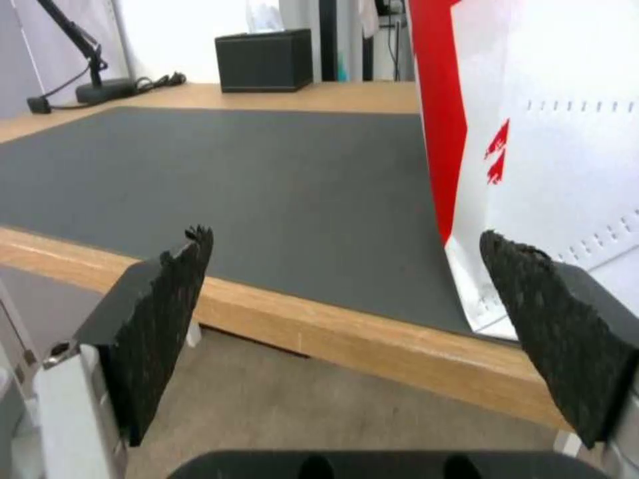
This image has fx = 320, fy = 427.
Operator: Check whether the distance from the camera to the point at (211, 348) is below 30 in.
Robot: No
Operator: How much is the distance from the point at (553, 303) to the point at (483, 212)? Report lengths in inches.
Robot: 4 in
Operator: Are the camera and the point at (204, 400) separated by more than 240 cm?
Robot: No
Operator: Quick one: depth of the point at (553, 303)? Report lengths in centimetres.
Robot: 9 cm
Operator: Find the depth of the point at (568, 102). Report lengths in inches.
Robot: 6 in
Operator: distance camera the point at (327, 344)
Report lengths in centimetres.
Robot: 23 cm
